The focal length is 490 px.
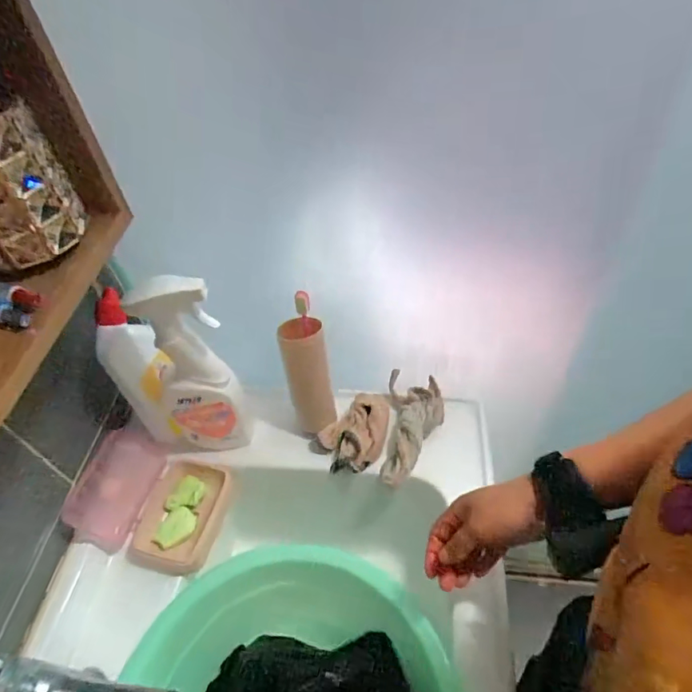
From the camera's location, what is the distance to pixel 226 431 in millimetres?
629

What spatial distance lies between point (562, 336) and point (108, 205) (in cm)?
56.0

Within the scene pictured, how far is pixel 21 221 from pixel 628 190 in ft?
1.92

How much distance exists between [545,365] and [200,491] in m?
0.49

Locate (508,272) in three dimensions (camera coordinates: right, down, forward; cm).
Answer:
(21.0, -9.5, 63.1)

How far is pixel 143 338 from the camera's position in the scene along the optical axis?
0.56 meters

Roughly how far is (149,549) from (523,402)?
0.52 meters

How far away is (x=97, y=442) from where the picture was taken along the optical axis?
1.994 ft

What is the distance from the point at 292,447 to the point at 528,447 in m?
0.33

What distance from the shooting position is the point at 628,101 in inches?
18.19

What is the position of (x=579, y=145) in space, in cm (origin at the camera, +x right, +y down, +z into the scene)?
(24.1, -20.7, 50.5)

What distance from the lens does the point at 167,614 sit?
51.3 cm

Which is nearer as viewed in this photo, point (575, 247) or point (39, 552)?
point (39, 552)

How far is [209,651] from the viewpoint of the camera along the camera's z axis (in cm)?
58.2

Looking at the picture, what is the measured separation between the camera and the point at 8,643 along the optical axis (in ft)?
1.49

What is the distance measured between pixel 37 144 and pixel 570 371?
64.7 centimetres

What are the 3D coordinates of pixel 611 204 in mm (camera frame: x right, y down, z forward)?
(301, -161, 554)

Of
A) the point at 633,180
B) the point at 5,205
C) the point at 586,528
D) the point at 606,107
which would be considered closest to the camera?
the point at 5,205

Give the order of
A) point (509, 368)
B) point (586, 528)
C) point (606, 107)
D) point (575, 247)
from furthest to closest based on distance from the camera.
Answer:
point (509, 368), point (575, 247), point (606, 107), point (586, 528)

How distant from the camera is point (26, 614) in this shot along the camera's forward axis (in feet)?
1.57

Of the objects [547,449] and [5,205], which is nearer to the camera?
[5,205]

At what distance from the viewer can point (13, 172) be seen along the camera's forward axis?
0.35 m
